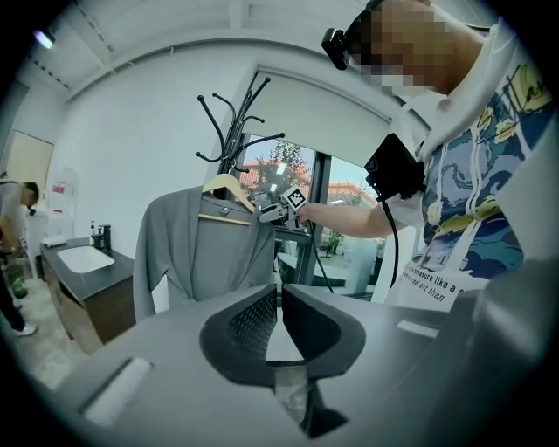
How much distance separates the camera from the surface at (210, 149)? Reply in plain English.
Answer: 27.5 inches, roughly.
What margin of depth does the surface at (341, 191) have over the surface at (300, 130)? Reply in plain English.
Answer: 7.7 inches more distance.
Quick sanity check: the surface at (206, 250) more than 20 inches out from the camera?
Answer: No
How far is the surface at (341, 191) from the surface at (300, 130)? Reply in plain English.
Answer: Straight line: 23.9 inches.
